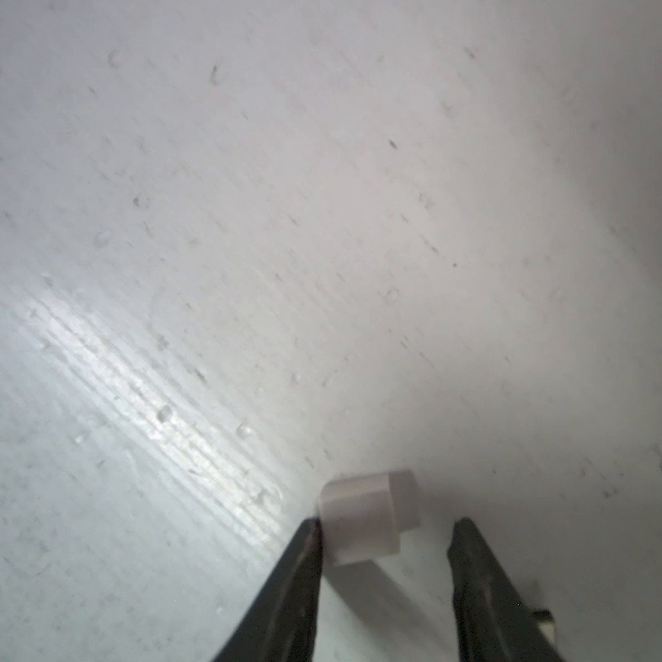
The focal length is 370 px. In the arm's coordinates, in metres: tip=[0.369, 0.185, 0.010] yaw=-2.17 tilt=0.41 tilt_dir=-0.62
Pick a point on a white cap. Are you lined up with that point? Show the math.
White cap: at (364, 519)
Where the gripper would land: (389, 540)
Error right in the picture ≈ -0.006 m
Error up in the picture ≈ 0.007 m
Picture right, in the arm's axes = (cos(yaw), sin(yaw)) = (cos(-2.17), sin(-2.17)) = (-0.564, -0.826)
Picture up, in the arm's axes = (-sin(yaw), cos(yaw)) = (0.826, -0.564)
Move = error right · picture right + error up · picture up = -0.006 · (-0.564, -0.826) + 0.007 · (0.826, -0.564) = (0.009, 0.001) m
New position = tip + move = (0.369, 0.185) + (0.009, 0.001) = (0.378, 0.186) m
Length of the move = √(0.009² + 0.001²) = 0.009 m
Lined up (within 0.02 m)? 0.009 < 0.02, so yes
